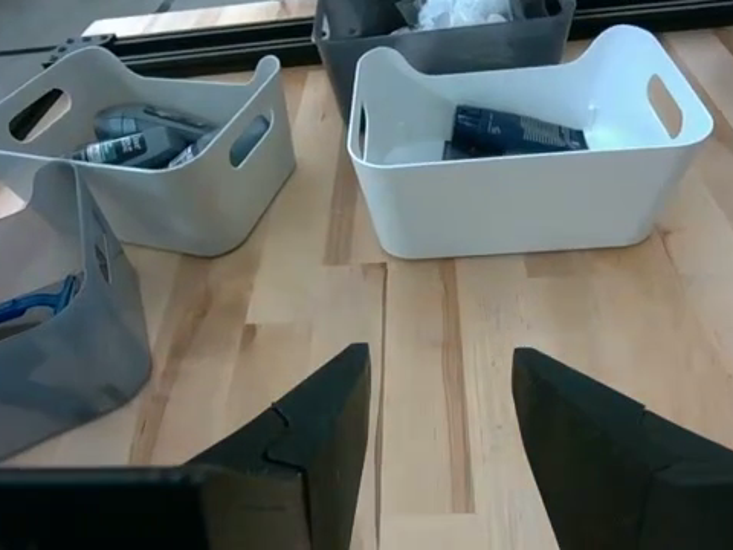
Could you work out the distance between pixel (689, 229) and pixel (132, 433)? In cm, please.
35.3 cm
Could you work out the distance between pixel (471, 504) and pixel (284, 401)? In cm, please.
17.6 cm
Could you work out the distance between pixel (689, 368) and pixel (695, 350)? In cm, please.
1.3 cm
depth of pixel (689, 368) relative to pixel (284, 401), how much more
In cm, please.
16.7 cm
